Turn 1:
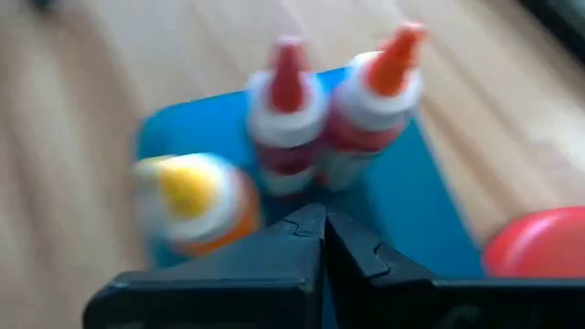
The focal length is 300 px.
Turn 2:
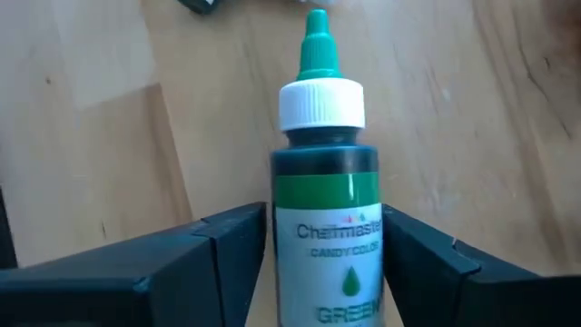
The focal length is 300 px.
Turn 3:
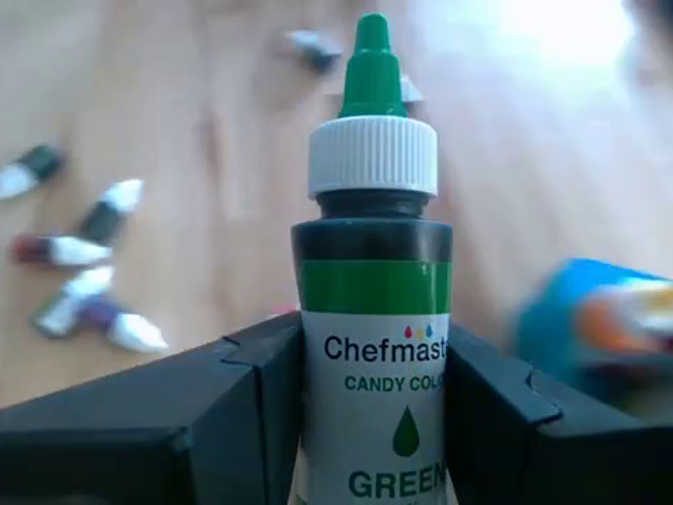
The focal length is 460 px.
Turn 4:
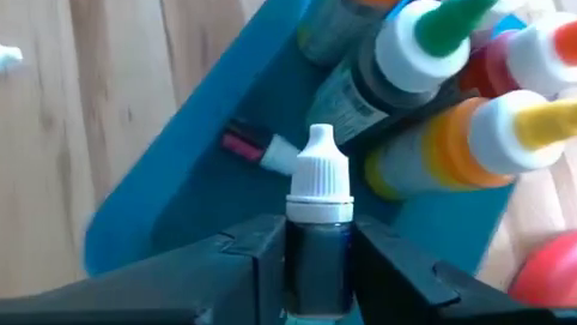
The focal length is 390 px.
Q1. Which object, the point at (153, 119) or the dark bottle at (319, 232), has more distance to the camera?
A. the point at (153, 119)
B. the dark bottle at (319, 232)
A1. A. the point at (153, 119)

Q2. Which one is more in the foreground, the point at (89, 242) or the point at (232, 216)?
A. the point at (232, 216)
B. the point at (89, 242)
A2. B. the point at (89, 242)

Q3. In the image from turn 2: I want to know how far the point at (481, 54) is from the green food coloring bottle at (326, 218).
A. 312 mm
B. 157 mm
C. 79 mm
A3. C. 79 mm

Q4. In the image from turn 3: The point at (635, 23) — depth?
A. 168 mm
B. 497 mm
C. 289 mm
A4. B. 497 mm

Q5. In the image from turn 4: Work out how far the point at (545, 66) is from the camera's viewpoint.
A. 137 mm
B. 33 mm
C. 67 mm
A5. A. 137 mm

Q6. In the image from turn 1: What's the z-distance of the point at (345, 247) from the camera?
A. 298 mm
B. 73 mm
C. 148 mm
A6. B. 73 mm

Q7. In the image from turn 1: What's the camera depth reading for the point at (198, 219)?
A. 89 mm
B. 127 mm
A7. A. 89 mm

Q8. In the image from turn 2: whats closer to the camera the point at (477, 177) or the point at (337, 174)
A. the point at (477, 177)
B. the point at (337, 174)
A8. B. the point at (337, 174)

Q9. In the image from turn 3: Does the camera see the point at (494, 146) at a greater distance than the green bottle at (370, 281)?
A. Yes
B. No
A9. A. Yes

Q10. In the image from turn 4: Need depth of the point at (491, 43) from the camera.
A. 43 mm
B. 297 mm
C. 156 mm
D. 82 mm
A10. C. 156 mm

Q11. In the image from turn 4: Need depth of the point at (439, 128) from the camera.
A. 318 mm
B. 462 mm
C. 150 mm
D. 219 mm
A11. C. 150 mm

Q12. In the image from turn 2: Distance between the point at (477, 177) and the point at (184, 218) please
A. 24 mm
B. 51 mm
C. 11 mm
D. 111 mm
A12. D. 111 mm

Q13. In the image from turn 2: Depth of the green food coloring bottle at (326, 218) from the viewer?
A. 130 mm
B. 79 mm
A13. B. 79 mm

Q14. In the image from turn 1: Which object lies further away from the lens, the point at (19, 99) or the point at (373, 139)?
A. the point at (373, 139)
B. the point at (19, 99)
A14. B. the point at (19, 99)

